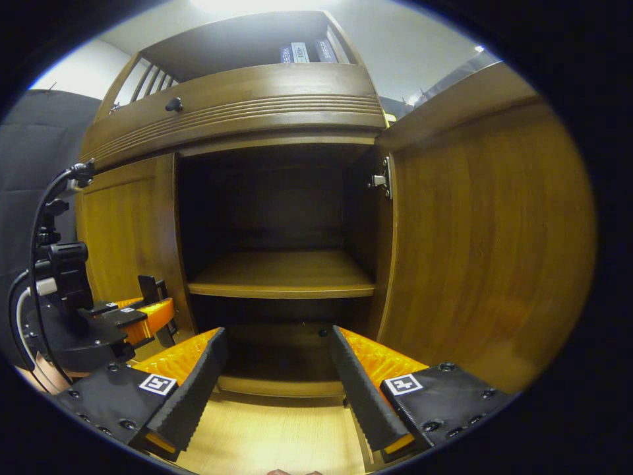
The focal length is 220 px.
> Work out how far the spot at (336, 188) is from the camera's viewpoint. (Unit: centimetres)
Depth: 60.7 cm.
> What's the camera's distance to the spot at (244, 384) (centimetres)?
I'd estimate 34.2 cm.
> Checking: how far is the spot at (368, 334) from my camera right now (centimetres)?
I'd say 28.8 cm.
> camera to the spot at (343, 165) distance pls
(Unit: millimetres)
The camera is 486 mm from the spot at (343, 165).
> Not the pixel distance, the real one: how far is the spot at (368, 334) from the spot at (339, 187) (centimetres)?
46.1 cm or so.
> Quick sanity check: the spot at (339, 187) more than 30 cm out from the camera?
Yes
